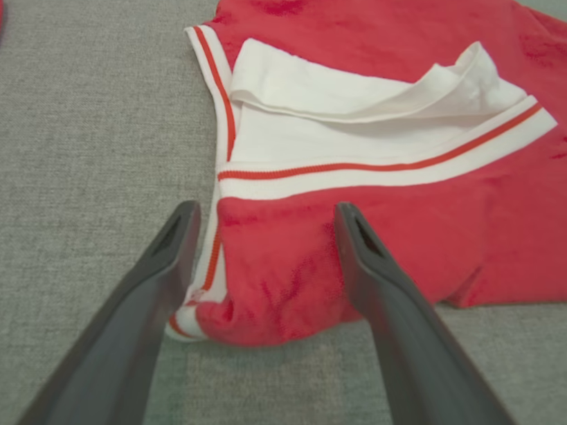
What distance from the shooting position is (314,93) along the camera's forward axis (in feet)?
0.508

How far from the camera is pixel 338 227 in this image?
10.2 centimetres

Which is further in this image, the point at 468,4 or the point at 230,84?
the point at 468,4

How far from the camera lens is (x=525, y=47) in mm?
222

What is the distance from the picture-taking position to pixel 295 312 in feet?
0.343

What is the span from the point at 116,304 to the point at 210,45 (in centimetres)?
14.7

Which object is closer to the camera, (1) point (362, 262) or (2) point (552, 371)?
(1) point (362, 262)

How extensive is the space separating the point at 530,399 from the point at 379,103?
0.118 meters

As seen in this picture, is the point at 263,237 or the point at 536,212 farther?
the point at 536,212

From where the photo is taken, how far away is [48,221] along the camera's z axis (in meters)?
0.115

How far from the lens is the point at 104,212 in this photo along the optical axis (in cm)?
12.0

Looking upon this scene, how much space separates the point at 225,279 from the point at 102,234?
1.93 inches

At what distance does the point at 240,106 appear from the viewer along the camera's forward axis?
15.0cm

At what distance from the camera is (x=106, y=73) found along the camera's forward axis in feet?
0.522

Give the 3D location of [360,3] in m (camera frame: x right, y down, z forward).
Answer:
(0.049, -0.133, 0.210)

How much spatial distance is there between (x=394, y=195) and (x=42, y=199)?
0.133 metres

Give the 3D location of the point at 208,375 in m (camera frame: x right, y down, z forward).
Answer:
(-0.022, 0.048, 0.101)
